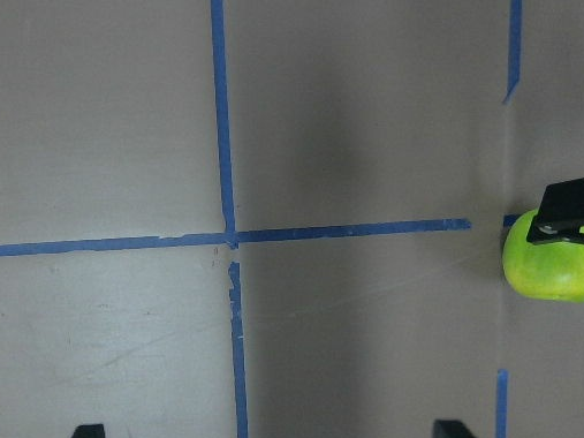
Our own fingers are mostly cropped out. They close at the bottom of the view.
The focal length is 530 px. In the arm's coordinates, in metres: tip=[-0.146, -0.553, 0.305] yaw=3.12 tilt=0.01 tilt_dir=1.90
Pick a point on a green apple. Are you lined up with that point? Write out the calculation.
Green apple: at (547, 271)
Spot straight below the gripper: (239, 264)
Offset right in the picture: about 0.232 m
Offset up in the picture: about -0.001 m
Picture right, in the arm's axes = (cos(yaw), sin(yaw)) = (cos(3.12), sin(3.12)) = (-1.000, 0.022)
Picture up, in the arm's axes = (-sin(yaw), cos(yaw)) = (-0.022, -1.000)
Move = offset right * picture right + offset up * picture up = 0.232 * (-1.000, 0.022) + (-0.001) * (-0.022, -1.000) = (-0.232, 0.006) m
New position = tip + move = (-0.146, -0.553) + (-0.232, 0.006) = (-0.378, -0.547) m
Length of the move = sqrt((-0.232)^2 + 0.006^2) = 0.232 m
Lined up (within 0.02 m)? 0.232 >= 0.02, so no
